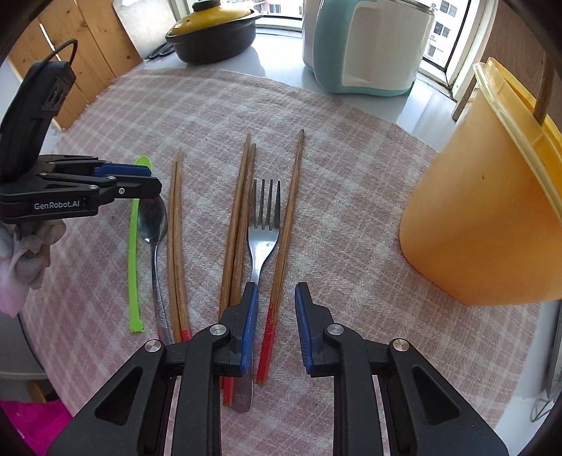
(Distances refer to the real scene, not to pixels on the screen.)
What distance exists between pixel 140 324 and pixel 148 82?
40.1 centimetres

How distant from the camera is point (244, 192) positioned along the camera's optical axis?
173 millimetres

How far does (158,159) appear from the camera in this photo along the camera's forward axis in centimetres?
19.9

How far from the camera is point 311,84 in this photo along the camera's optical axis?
229 millimetres

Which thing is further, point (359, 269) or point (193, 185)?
point (193, 185)

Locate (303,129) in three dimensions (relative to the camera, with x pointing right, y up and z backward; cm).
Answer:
(2.7, 10.4, -19.7)

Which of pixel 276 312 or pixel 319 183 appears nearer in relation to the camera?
pixel 276 312

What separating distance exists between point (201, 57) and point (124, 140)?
19.2 cm

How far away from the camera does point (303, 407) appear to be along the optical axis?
4.66 inches

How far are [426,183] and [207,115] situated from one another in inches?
9.13

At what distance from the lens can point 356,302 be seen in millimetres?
142

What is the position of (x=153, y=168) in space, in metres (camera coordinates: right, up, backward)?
(-0.130, 0.068, -0.195)

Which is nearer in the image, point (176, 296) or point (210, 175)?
point (176, 296)

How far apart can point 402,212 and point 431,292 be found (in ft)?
0.24

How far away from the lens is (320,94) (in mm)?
218

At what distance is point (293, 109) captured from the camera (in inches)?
8.22

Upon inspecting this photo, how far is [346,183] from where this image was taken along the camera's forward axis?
174 mm
